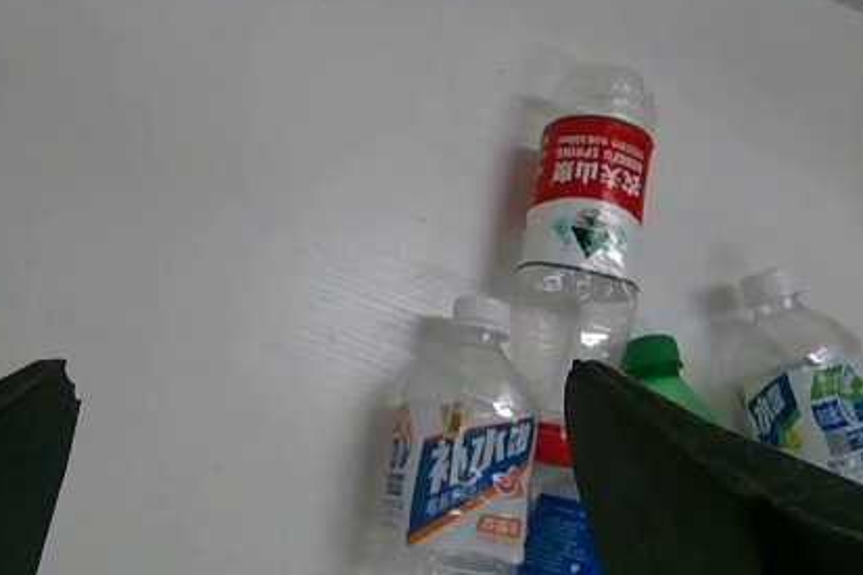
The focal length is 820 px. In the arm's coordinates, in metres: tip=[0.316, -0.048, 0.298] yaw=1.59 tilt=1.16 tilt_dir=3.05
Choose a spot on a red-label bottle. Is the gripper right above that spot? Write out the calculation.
Red-label bottle: at (586, 216)
Going straight down, the gripper lands at: (201, 458)
Error right in the picture ~ 0.195 m
Error up in the picture ~ 0.124 m
Picture right, in the arm's axes = (cos(yaw), sin(yaw)) = (cos(1.59), sin(1.59)) = (-0.019, 1.000)
Picture up, in the arm's axes = (-sin(yaw), cos(yaw)) = (-1.000, -0.019)
Move = error right * picture right + error up * picture up = 0.195 * (-0.019, 1.000) + 0.124 * (-1.000, -0.019) = (-0.128, 0.193) m
New position = tip + move = (0.316, -0.048) + (-0.128, 0.193) = (0.188, 0.145) m
Distance to move = sqrt((-0.128)**2 + 0.193**2) = 0.232 m
Lined up (within 0.02 m)? 0.232 >= 0.02, so no
